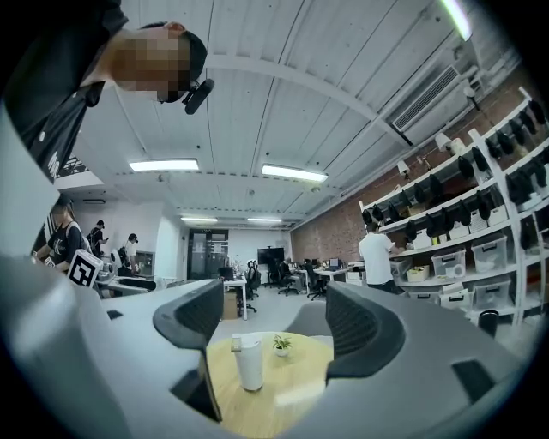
**Camera-to-pixel (x=350, y=238) range? [meters]**
3.03

**Tell me the depth offset from pixel (x=378, y=211) to pixel (x=233, y=150). [meters]**
0.32

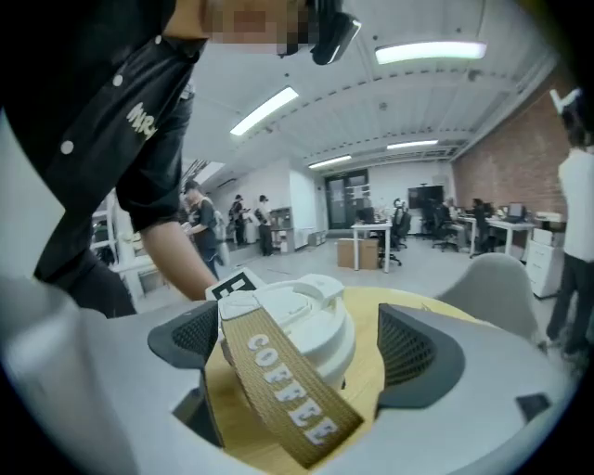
**Camera-to-pixel (x=343, y=137) range? [meters]**
3.06

**Tell me the depth offset from pixel (x=366, y=240) to pixel (x=300, y=135). [meters]**
0.68

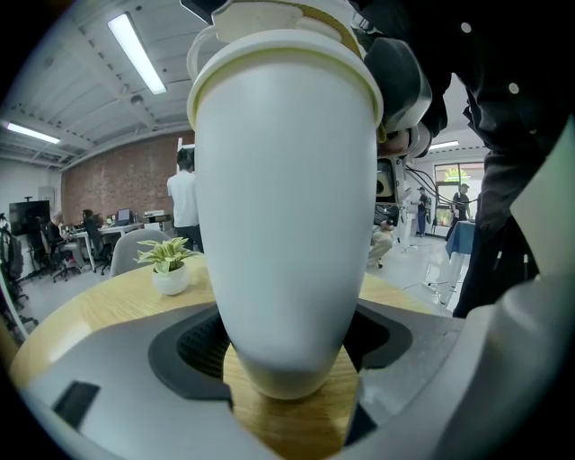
**Camera-to-pixel (x=183, y=128) range? [meters]**
1.95

**Tell me the depth offset from pixel (x=182, y=158) to pixel (x=174, y=154). [meters]**
0.48

